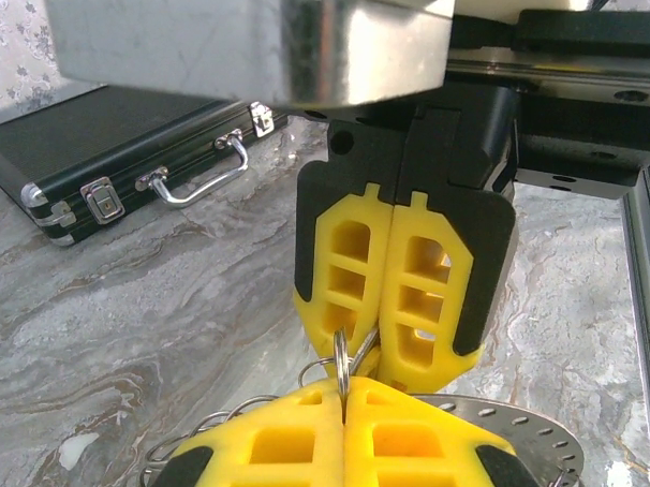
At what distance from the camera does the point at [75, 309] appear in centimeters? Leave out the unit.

33.0

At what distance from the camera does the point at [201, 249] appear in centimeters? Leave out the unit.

36.7

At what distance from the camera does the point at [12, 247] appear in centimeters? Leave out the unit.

40.5

